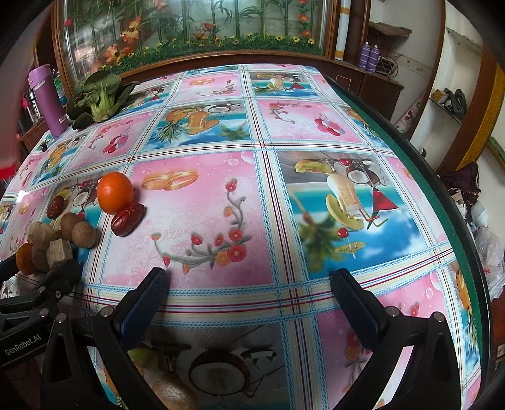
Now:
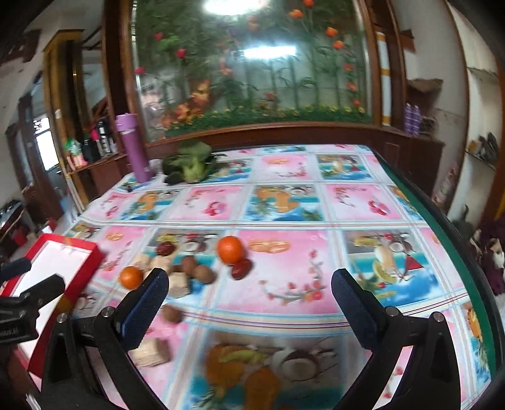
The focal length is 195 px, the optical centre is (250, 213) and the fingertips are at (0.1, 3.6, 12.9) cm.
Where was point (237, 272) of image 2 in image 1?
[117, 224]
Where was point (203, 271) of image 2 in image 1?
[83, 231]
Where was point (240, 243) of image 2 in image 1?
[128, 180]
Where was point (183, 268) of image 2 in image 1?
[62, 232]
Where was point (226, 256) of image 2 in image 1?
[106, 203]
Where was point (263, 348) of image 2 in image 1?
[162, 345]
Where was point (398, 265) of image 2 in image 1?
[364, 203]
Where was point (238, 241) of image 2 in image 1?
[125, 178]
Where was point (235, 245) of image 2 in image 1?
[117, 184]
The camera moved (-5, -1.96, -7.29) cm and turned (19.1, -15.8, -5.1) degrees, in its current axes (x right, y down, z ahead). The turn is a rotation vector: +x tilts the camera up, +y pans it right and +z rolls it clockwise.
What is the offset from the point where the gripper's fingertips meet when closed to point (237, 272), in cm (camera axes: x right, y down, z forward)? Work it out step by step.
In image 1: (117, 224)
Lens distortion: too large to triangulate
Depth by eye ≈ 20.7 cm
Right of the camera ≈ -1.4 cm
Down from the camera ≈ 6.5 cm
Offset = (right, down, depth) − fingertips = (-1.4, 6.5, 20.7) − (0.1, 3.6, 12.9) = (-1.5, 2.9, 7.8) cm
Would the fingertips close on that exact spot? no
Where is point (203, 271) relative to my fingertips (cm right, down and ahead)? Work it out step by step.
In image 1: (83, 231)
Lens distortion: too large to triangulate
Depth by eye ≈ 20.1 cm
Right of the camera ≈ -5.1 cm
Down from the camera ≈ 6.4 cm
Offset = (right, down, depth) − fingertips = (-5.1, 6.4, 20.1) − (0.1, 3.6, 12.9) = (-5.2, 2.8, 7.2) cm
Would the fingertips close on that exact spot? no
